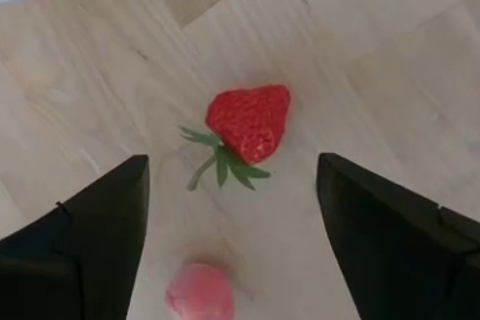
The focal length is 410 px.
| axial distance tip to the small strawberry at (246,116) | 5 centimeters |
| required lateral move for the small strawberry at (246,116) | right |
